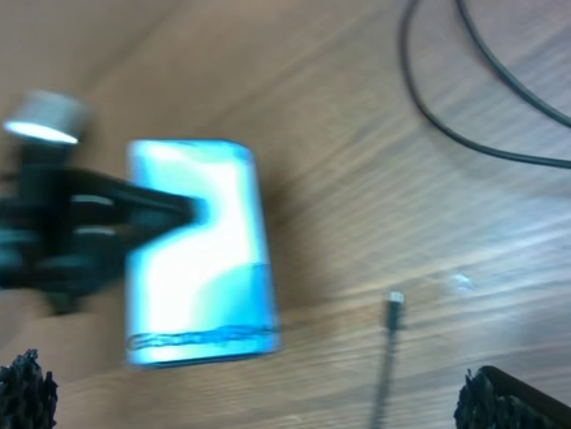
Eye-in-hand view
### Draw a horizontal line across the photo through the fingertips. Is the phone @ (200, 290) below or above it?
above

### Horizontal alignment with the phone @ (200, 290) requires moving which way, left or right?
left

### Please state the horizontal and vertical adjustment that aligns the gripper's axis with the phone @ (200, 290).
4 centimetres to the left; 6 centimetres down

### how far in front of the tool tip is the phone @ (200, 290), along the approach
about 14 centimetres

